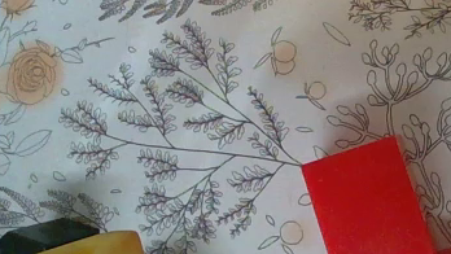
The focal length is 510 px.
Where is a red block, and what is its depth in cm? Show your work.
Location: (372, 227)
Edge pixels: (322, 233), (417, 201)
Size in pixels = sqrt((417 - 322)**2 + (233 - 201)**2) = 100 px
True size ~ 3.1 cm
Distance = focal length * true size / size in pixels = 510 * 3.1 / 100 = 15.8 cm
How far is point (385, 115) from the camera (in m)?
0.188
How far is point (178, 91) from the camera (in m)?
0.211
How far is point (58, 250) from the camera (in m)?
0.082
